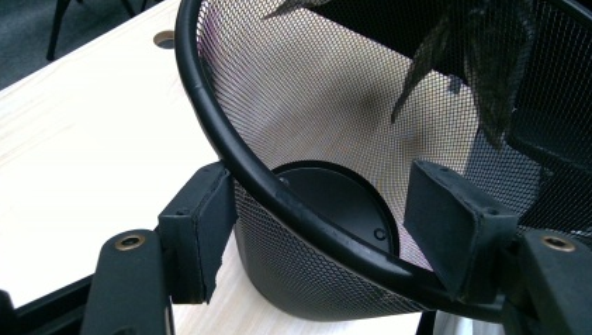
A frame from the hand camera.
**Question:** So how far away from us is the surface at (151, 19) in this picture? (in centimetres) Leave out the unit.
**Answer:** 54.4

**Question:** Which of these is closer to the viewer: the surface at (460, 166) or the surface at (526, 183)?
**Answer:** surface at (526, 183)

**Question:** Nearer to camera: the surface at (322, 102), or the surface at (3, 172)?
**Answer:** surface at (322, 102)

